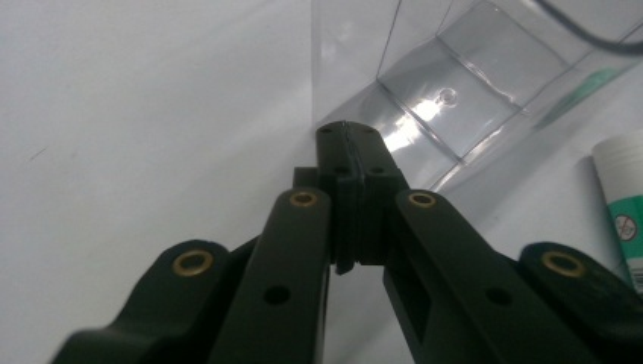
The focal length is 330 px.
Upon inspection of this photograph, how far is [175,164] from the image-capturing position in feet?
0.454

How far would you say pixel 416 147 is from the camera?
14.4 centimetres

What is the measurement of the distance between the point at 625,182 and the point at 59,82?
0.790 feet

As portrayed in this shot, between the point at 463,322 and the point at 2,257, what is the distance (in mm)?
160

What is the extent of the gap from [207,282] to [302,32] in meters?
0.140

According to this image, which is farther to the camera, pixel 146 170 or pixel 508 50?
pixel 508 50

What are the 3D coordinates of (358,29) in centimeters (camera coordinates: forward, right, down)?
(16.5, 1.9, -7.7)

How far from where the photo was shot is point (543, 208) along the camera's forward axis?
5.40 inches

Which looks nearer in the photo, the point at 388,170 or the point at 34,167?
the point at 388,170

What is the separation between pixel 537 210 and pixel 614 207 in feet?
0.084

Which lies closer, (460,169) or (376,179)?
(376,179)

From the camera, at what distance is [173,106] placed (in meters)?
0.147

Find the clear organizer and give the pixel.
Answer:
[455,91]

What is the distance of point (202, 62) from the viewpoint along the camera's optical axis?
15.6 cm

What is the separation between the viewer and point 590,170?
14.3cm

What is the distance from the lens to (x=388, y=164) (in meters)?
0.094

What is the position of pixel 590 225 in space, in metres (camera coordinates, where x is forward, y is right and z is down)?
(0.135, 0.112, 0.018)

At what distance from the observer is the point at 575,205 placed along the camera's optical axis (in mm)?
138
